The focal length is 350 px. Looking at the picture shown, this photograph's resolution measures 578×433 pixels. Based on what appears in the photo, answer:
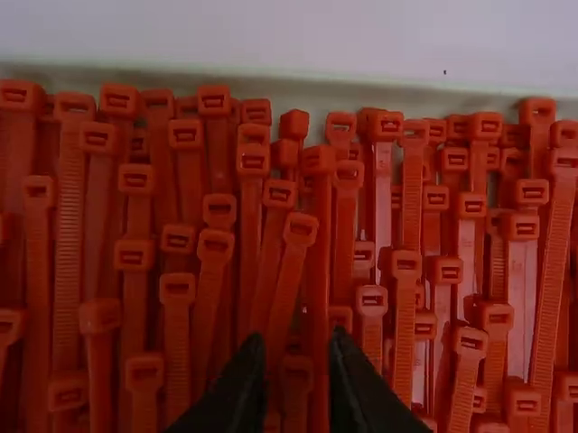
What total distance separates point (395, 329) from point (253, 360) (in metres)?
0.045

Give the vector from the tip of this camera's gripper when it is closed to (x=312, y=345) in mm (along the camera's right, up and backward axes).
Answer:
(4, -1, -4)

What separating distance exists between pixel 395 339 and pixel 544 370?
0.165 feet

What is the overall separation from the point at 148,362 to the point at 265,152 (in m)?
0.063

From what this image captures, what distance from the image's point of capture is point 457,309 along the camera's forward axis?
11.0 centimetres

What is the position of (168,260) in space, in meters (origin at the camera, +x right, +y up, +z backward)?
(-0.035, -0.011, -0.096)

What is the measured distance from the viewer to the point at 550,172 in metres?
0.109

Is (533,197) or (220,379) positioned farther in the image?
(533,197)

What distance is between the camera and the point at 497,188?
11.8 cm

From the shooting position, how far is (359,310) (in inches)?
4.04

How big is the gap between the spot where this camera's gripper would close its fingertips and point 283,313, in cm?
1.0

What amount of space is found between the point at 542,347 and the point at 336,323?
2.63 inches

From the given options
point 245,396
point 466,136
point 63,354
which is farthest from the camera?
point 466,136

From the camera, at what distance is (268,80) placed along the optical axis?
0.346ft

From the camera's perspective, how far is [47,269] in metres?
0.091

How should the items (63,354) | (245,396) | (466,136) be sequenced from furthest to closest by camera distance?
(466,136)
(63,354)
(245,396)

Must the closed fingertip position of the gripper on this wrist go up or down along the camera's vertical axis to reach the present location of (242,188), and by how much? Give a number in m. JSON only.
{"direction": "up", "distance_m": 0.043}

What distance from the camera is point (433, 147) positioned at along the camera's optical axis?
0.116m

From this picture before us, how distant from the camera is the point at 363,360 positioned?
0.080 metres

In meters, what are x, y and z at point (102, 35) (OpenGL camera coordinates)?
(-0.060, 0.057, -0.107)

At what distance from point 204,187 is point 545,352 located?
0.380ft

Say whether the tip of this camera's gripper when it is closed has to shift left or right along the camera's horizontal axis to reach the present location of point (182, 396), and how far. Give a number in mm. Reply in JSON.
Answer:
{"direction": "left", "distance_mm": 20}

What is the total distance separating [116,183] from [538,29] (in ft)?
0.518

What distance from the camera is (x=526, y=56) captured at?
130 millimetres

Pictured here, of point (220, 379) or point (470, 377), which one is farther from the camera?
point (470, 377)

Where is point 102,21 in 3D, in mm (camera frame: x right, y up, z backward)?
(-60, 61, -107)

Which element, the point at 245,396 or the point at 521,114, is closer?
the point at 245,396
